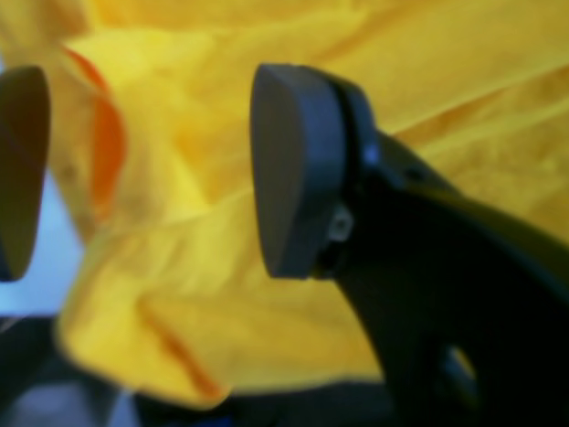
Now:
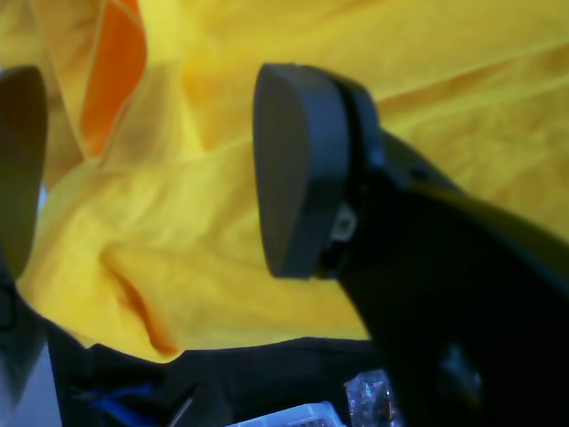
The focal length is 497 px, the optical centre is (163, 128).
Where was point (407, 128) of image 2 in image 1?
hidden
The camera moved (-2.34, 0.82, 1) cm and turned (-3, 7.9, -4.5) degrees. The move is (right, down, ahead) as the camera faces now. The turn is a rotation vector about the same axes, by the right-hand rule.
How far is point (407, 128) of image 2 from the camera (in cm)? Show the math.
Same point in image 1: hidden, so can't triangulate
Depth ~ 16.6 cm
